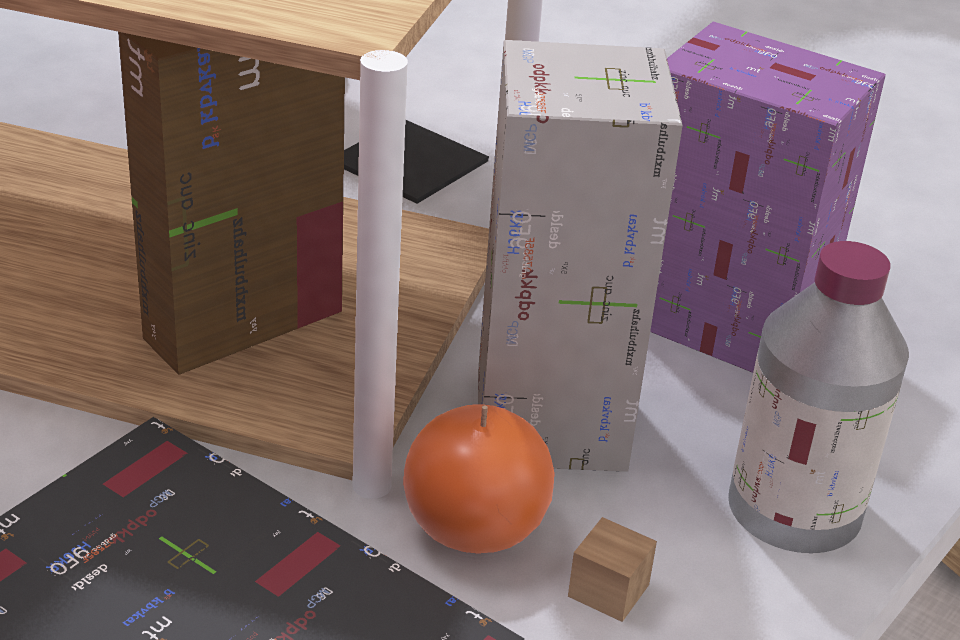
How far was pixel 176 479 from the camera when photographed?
0.71 metres

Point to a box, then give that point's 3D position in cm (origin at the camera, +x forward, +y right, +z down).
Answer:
[756,183], at (77.4, 13.8, -6.8)

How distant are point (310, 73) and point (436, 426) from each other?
0.598 feet

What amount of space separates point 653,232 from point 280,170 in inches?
7.61

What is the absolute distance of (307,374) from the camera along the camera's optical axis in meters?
0.79

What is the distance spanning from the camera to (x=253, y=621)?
64.2 cm

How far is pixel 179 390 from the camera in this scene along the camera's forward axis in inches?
30.48

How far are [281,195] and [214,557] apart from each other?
0.19 metres

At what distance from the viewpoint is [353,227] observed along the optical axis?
2.971 ft

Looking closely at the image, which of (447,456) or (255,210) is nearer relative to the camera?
(447,456)

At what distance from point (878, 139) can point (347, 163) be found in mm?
364

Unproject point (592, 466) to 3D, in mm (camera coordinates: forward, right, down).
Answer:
(759, 55, 72)

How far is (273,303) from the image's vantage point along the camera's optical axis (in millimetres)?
800

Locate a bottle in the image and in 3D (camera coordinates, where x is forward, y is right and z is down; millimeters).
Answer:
(820, 406), at (674, 148, 38)

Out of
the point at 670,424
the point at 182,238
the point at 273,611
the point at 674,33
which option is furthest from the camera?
the point at 674,33

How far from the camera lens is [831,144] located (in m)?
0.74

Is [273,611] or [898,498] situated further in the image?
[898,498]

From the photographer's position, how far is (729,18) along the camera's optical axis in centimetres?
120.0

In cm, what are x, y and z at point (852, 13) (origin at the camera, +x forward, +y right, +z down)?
(122.2, 29.3, -24.1)
